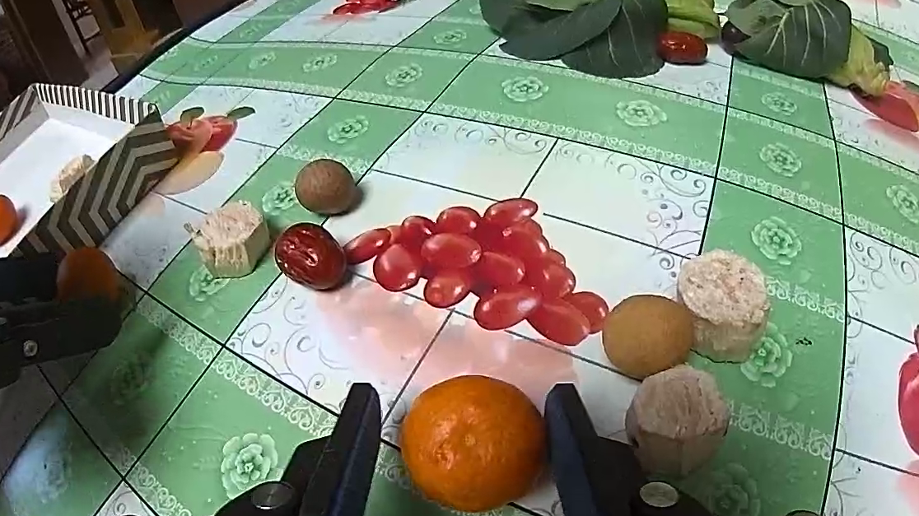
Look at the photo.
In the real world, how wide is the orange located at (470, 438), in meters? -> 0.033 metres
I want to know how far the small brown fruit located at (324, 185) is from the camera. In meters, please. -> 0.184 metres
